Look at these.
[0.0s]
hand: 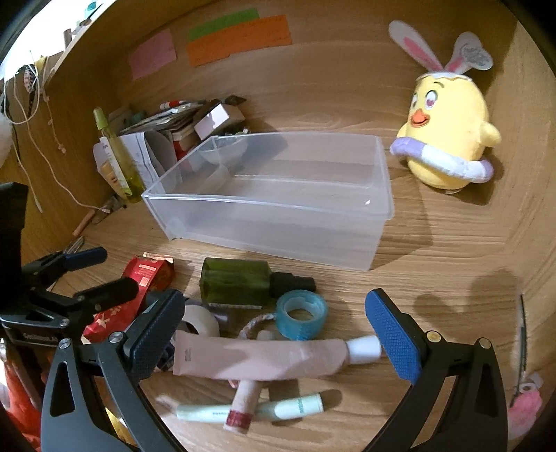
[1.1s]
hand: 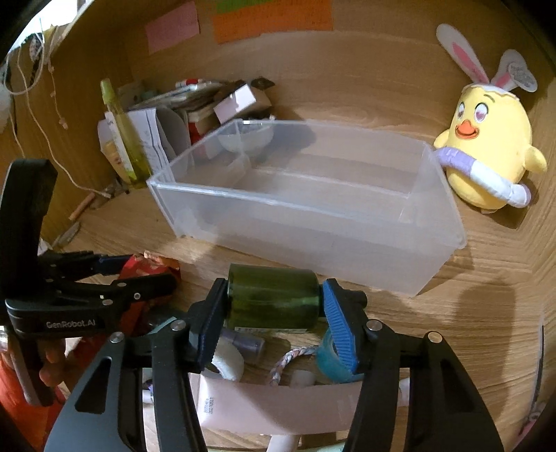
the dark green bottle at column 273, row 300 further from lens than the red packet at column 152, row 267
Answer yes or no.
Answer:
No
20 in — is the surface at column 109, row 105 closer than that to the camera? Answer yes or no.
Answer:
Yes
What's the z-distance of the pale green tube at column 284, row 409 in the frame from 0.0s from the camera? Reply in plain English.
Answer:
Looks like 4 in.
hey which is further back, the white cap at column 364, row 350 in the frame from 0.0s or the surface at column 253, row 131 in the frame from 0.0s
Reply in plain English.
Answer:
Farther: the surface at column 253, row 131 in the frame from 0.0s
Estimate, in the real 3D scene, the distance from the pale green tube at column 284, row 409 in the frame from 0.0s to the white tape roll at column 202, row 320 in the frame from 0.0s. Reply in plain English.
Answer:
Straight line: 3 in.
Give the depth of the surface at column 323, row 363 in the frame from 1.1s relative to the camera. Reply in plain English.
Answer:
That's 4 in.
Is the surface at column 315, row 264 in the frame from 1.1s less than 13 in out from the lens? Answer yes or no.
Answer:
Yes
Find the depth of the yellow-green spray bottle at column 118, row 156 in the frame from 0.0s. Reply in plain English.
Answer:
12 in from the camera.
